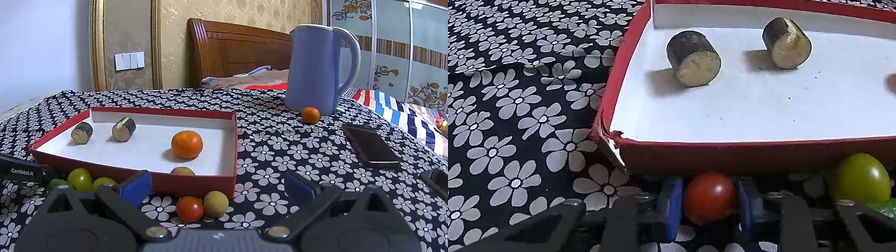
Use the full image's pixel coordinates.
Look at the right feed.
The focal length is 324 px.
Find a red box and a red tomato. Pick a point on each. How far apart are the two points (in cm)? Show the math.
Red box: at (799, 155), depth: about 15.8 cm
Red tomato: at (710, 197), depth: about 13.1 cm
Difference across the image: about 4.7 cm
Depth difference = 15.8 - 13.1 = 2.7 cm
Total distance = sqrt(difference across the image^2 + depth difference^2) = sqrt(4.7^2 + 2.7^2) = 5.4 cm
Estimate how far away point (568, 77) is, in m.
0.24
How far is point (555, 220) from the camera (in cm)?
8.3
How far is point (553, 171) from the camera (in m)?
0.17
